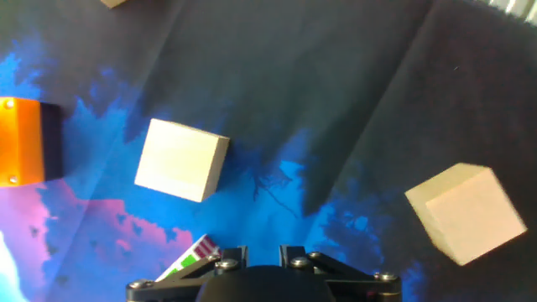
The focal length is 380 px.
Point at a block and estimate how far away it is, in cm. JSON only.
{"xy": [466, 213], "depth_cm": 30.3}
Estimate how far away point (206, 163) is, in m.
0.324
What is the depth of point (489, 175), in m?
0.300
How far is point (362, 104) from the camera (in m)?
0.364
